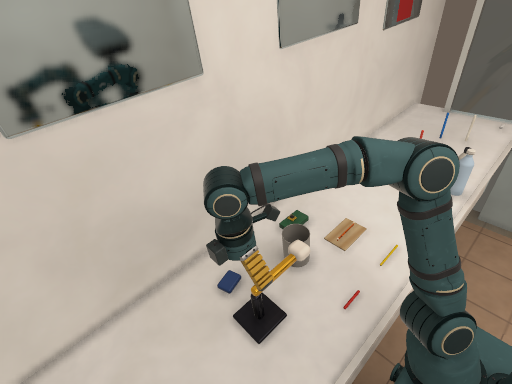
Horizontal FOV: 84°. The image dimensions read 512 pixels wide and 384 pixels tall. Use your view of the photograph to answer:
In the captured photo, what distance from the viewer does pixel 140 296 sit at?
1.03 meters

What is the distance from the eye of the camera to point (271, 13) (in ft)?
3.08

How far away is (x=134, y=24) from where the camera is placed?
67.6 cm

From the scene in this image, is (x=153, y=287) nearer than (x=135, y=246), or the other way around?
(x=135, y=246)

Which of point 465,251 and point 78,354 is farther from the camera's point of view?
point 465,251

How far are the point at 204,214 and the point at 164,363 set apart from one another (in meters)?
0.50

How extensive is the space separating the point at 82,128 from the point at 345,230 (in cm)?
98.2

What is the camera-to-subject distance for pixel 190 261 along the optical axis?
1.14m

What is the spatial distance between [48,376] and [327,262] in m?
0.96

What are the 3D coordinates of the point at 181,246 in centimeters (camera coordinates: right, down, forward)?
(-28.3, 20.7, 107.0)

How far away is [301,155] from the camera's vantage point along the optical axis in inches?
18.04

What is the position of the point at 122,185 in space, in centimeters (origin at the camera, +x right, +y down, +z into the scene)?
(-38.7, -1.9, 81.8)

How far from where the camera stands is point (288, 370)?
790 millimetres

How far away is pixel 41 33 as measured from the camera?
0.57 metres

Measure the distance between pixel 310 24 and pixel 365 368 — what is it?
1.70 metres

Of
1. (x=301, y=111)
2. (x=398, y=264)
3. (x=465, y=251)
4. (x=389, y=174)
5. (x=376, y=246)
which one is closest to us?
(x=389, y=174)

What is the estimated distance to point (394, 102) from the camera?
1881 millimetres

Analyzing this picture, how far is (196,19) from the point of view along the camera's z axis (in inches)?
30.63

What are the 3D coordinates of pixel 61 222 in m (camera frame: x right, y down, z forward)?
(-0.512, 0.080, 0.744)

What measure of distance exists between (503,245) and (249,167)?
8.048 ft

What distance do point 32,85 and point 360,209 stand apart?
3.935 ft

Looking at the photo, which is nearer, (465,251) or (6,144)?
(6,144)

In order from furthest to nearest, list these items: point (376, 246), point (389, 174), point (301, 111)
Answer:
1. point (301, 111)
2. point (376, 246)
3. point (389, 174)
